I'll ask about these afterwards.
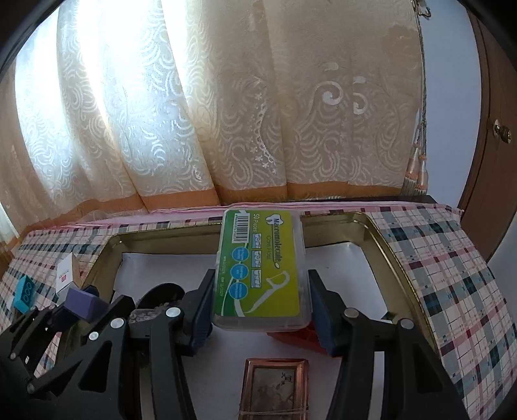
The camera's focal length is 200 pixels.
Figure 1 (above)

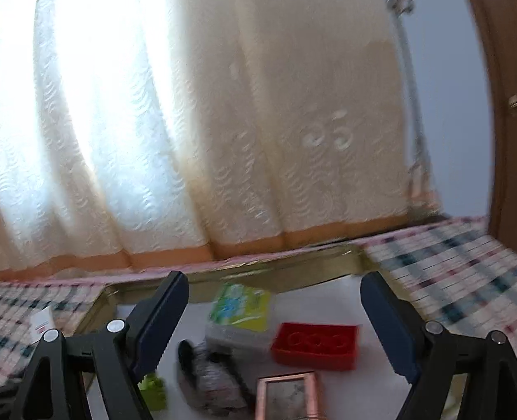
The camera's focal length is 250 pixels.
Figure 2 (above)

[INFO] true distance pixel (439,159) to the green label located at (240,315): 44 cm
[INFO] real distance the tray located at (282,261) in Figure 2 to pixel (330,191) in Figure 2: 13 cm
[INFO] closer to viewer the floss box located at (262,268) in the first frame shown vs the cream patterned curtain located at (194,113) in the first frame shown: the floss box
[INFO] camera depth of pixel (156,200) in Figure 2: 32 cm
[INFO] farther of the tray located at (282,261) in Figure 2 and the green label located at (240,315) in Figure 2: the tray
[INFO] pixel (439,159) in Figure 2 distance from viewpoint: 38 cm
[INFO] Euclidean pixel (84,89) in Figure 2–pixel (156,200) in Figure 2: 20 cm
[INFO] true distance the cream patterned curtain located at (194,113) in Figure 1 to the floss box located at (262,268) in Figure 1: 22 cm
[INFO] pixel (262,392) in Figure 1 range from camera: 9 cm
